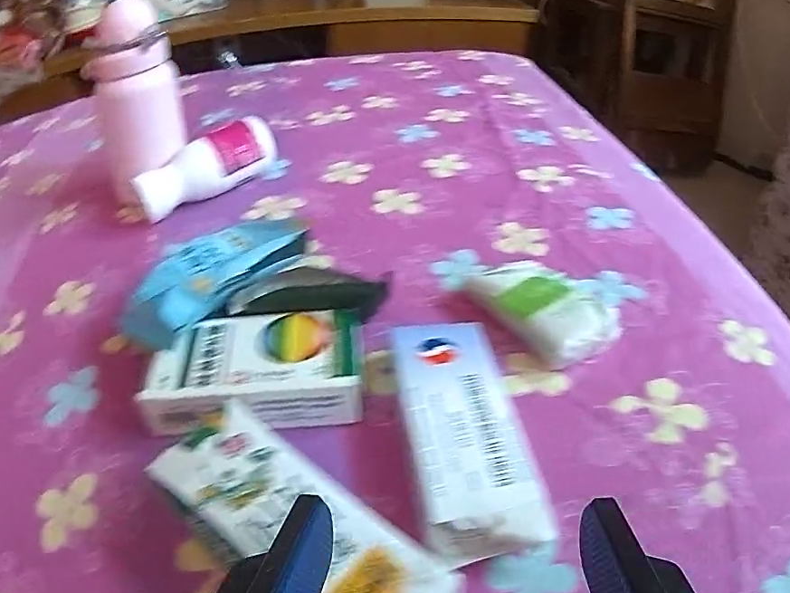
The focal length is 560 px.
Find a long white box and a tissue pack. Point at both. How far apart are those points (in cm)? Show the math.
Long white box: pixel (467, 438), depth ≈ 23.3 cm
Tissue pack: pixel (542, 310), depth ≈ 29.2 cm
Difference across the image ≈ 7.3 cm
Depth difference = 29.2 - 23.3 = 5.9 cm
Straight-line distance = √(difference across the image² + depth difference²) = √(7.3² + 5.9²) = 9.4 cm
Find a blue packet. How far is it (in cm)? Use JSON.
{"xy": [208, 278], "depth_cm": 25.7}
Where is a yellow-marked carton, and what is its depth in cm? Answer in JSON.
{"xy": [369, 586], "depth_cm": 16.7}
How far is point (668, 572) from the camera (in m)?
0.09
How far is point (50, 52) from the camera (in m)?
0.95
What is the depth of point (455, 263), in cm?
34.8
